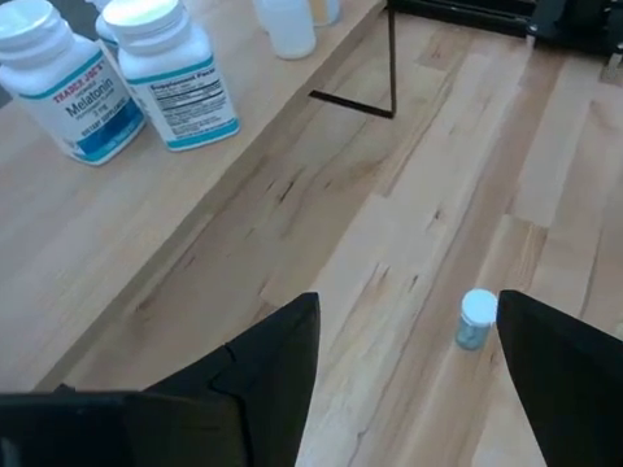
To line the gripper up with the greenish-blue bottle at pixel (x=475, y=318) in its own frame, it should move 62 mm to the right and 96 mm down.
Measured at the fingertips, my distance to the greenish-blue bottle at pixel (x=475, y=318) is 195 mm.
